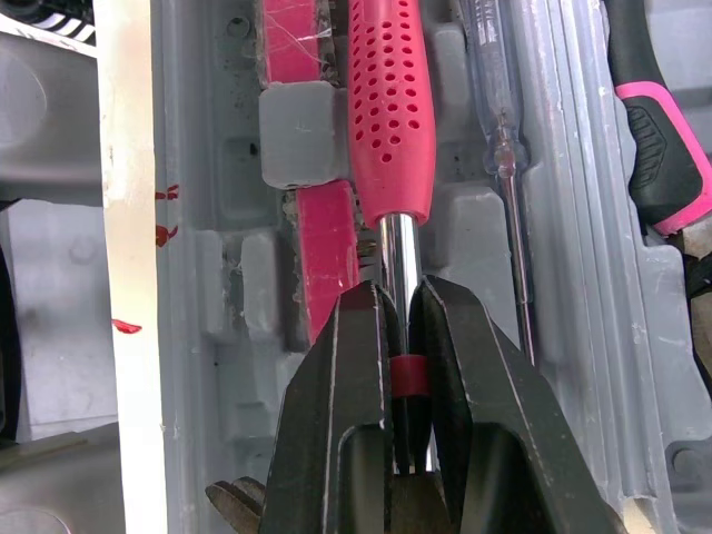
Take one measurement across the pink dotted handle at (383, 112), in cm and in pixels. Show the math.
Real size ≈ 2.1 cm
Opposite edges: (348, 114), (432, 111)
Apparent size = √((432 - 348)² + (114 - 111)²) = 84 px
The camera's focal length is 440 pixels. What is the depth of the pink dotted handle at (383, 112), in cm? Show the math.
Distance from the camera = focal length × real size / apparent size = 440 × 2.1 / 84 = 11.0 cm
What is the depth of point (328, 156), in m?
0.122
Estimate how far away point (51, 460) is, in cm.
23.2
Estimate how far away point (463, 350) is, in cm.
6.6
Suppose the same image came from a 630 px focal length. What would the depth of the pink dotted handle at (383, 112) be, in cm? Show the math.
Distance from the camera = focal length × real size / apparent size = 630 × 2.1 / 84 = 15.8 cm
